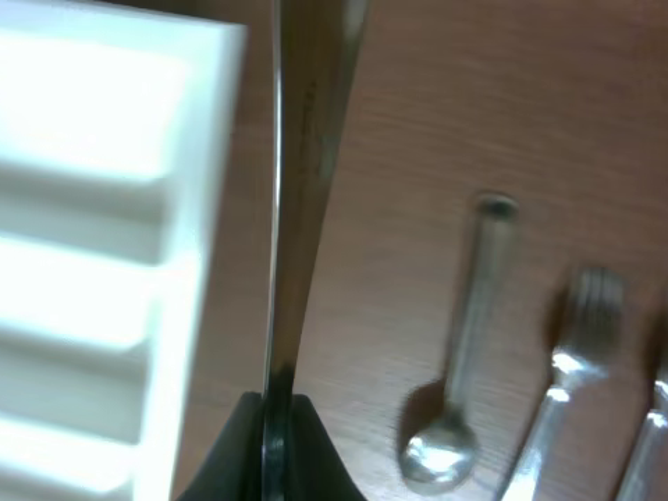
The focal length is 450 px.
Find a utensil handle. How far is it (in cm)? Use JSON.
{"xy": [494, 209], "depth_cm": 24.9}
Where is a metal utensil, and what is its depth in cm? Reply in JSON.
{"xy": [587, 343], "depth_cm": 25.4}
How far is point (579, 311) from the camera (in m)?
0.252
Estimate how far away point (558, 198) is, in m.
0.245
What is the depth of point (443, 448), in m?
0.267
